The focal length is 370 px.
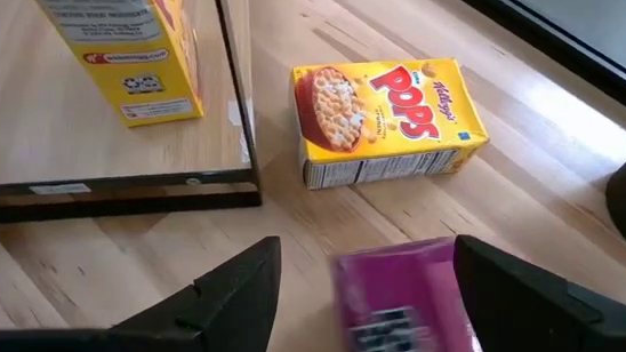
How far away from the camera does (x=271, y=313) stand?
0.305 ft

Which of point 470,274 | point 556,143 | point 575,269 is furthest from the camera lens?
point 556,143

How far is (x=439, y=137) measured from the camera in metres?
0.233

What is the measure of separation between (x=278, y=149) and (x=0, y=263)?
0.585 feet

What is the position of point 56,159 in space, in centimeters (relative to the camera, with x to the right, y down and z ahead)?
(-13.8, -0.9, 20.8)

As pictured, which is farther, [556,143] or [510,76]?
[510,76]

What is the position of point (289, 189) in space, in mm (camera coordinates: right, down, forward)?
(-15, 9, 255)

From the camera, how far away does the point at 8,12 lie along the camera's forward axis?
0.254 meters

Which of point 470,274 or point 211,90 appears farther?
point 211,90

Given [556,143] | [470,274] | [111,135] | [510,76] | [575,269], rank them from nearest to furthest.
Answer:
[470,274] → [111,135] → [575,269] → [556,143] → [510,76]

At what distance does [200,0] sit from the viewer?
26.7 centimetres

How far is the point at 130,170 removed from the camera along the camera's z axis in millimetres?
207

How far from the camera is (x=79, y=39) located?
0.523 ft

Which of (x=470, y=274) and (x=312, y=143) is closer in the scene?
(x=470, y=274)

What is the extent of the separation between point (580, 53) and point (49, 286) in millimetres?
433

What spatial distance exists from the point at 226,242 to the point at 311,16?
0.213 meters

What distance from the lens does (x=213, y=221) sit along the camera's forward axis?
0.243m

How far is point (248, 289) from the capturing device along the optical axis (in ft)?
0.252

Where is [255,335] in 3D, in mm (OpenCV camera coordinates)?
(-13, 35, 82)

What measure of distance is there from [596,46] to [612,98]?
4.9 cm

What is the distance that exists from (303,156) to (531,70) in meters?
0.232

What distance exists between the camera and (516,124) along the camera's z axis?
290mm

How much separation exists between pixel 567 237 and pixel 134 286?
0.287m
